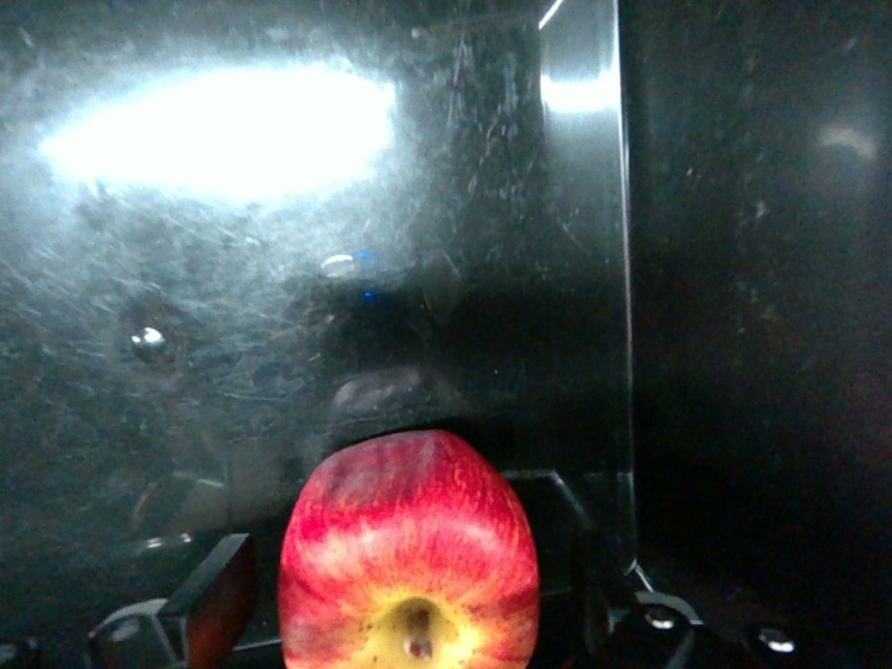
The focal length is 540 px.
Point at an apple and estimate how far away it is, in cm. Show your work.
Location: (410, 570)
Endpoints: (283, 549), (534, 549)
Apparent span = 534 - 283 = 251 px
Real span ≈ 5.8 cm
Depth = focal length × real span / apparent span = 540 × 5.8 / 251 = 12.5 cm
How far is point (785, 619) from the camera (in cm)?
13.4
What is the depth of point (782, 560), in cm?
13.1
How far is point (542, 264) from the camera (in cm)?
17.2
